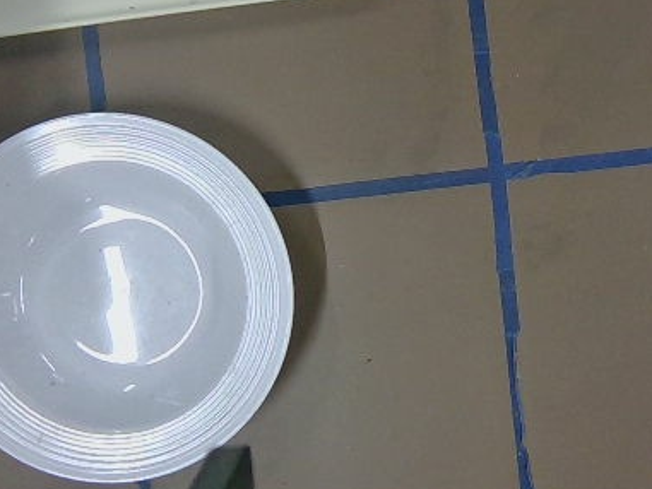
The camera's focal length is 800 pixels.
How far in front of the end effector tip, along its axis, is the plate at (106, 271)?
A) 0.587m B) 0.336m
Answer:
B
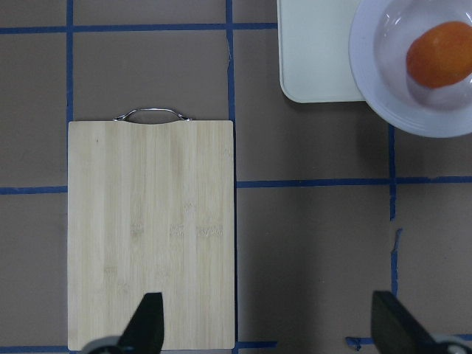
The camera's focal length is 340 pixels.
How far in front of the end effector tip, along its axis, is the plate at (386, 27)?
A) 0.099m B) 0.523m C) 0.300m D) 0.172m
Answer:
C
